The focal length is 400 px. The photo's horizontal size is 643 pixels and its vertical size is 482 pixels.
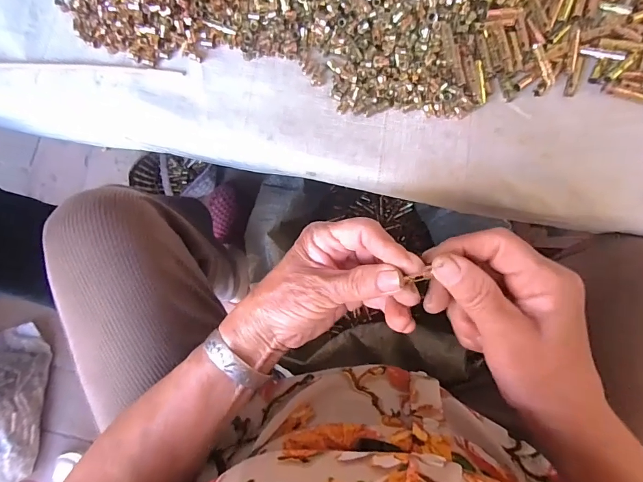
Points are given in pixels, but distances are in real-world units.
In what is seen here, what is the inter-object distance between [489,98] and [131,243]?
1.156 ft

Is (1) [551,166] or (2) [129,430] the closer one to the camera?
(2) [129,430]

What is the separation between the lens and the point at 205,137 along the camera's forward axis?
0.378 metres

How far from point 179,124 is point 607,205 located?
39.7cm

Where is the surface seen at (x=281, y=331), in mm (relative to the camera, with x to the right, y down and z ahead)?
(-29, 64, 282)

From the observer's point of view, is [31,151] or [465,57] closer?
[465,57]

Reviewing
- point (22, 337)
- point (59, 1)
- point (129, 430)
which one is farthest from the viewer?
point (22, 337)

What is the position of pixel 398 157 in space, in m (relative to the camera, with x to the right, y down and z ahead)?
(0.070, -0.076, 0.364)

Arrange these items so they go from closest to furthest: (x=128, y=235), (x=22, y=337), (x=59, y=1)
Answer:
(x=128, y=235) < (x=59, y=1) < (x=22, y=337)

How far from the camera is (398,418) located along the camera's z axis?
12.92 inches

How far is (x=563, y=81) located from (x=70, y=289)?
478 millimetres

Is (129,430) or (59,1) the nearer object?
(129,430)

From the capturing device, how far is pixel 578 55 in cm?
37.4

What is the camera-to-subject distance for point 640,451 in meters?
0.239

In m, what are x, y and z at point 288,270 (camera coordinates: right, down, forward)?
(-0.023, 0.021, 0.277)

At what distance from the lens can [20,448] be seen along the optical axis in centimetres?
68.6

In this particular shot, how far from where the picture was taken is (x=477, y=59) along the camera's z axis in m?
0.370

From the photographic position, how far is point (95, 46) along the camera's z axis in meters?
0.381

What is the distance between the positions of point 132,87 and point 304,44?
0.557 ft

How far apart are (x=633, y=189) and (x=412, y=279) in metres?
0.256

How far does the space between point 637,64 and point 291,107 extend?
324 millimetres

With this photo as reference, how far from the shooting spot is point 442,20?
1.215ft

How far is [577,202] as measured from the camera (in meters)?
0.357
